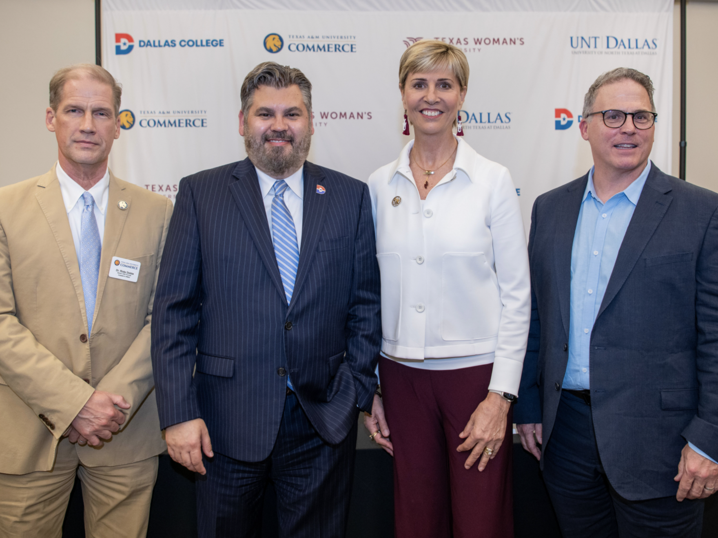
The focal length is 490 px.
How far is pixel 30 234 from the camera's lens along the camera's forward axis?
1.67m

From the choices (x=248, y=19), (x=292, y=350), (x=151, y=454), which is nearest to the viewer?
(x=292, y=350)

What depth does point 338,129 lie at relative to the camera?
3.44 m

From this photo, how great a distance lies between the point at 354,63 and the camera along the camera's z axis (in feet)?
11.1

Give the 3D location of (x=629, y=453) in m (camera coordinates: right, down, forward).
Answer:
(0.86, 0.59, 1.56)

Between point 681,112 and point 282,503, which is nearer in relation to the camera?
point 282,503

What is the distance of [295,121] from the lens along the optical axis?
1.69m

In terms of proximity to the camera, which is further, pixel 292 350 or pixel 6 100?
pixel 6 100

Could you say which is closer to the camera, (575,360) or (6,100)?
(575,360)

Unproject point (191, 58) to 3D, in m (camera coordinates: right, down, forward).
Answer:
(-1.15, -1.44, 3.33)

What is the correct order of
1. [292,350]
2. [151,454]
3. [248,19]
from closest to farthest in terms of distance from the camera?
[292,350] < [151,454] < [248,19]

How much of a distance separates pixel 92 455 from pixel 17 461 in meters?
0.23

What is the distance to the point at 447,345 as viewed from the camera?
1.67 meters

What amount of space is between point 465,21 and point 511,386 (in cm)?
280

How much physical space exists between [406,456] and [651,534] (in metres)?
0.81

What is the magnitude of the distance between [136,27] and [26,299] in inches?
95.0

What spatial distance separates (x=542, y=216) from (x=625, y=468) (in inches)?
36.1

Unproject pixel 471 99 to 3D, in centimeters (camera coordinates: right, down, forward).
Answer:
(80, -121, 348)

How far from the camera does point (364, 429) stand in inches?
93.3

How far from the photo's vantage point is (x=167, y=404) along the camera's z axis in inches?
57.5

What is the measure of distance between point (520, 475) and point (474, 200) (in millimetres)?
1281

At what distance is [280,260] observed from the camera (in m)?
1.58

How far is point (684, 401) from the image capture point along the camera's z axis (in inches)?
60.8
